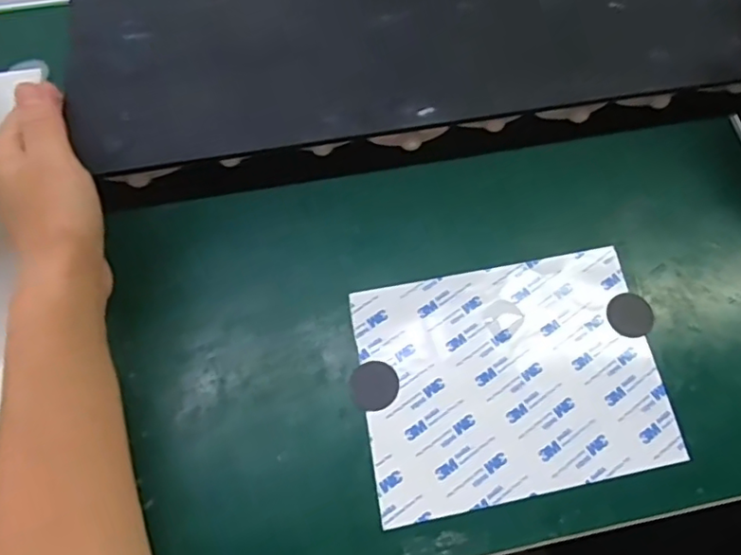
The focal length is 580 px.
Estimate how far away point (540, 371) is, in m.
0.346
